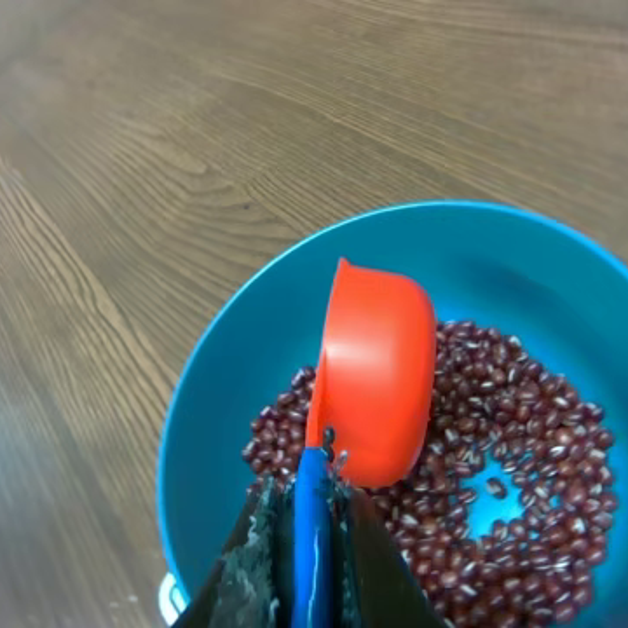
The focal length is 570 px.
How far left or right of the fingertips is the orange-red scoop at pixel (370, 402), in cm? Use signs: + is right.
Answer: 1.0
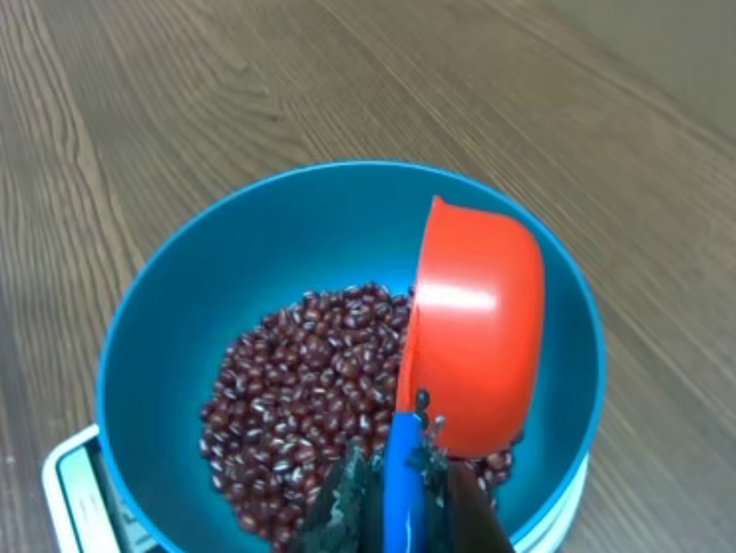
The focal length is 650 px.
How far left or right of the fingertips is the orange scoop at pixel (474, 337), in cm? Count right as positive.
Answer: 1.1
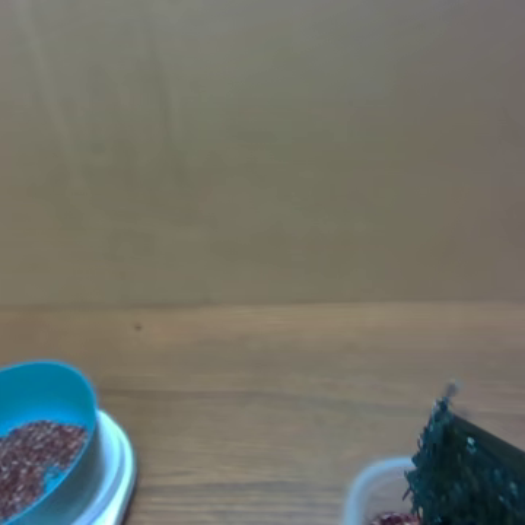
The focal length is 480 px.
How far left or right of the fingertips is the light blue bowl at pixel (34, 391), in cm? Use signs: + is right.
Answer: -15.5
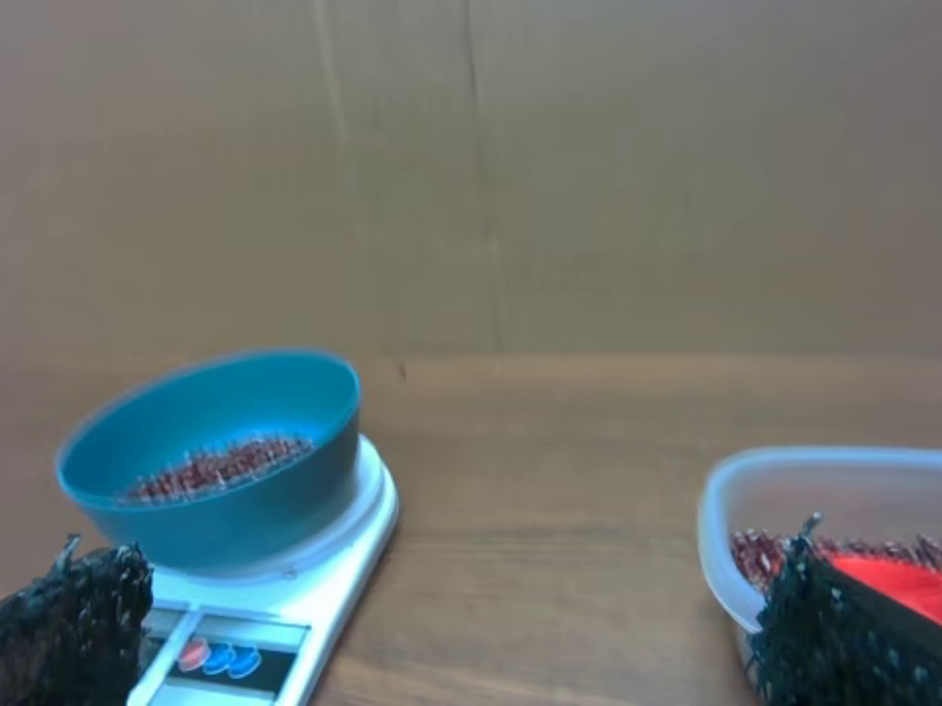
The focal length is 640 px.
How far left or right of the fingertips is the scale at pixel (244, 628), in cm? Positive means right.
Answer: -11.4
